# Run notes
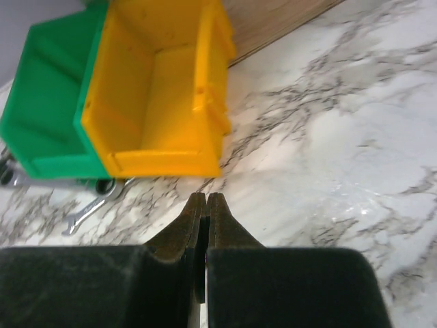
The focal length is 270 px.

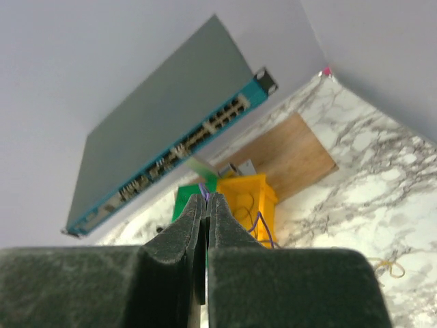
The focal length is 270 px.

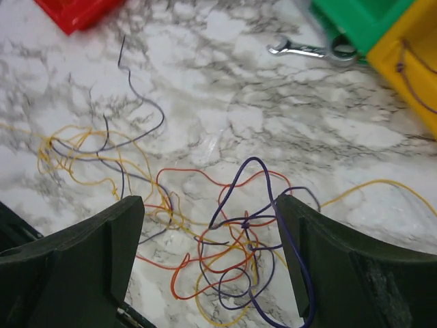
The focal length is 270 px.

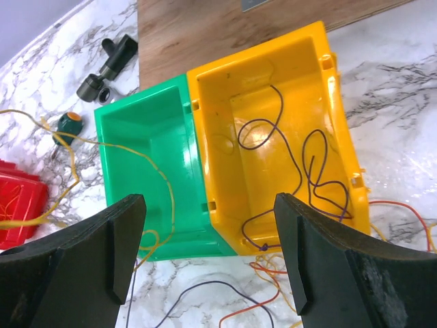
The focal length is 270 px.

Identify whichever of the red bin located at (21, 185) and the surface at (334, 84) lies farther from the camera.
red bin located at (21, 185)
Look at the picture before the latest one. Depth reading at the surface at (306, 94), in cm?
29.8
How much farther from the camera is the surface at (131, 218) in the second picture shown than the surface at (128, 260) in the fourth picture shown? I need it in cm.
81.1
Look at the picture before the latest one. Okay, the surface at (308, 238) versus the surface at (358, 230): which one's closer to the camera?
surface at (308, 238)
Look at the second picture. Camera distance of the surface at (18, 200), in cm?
78.7
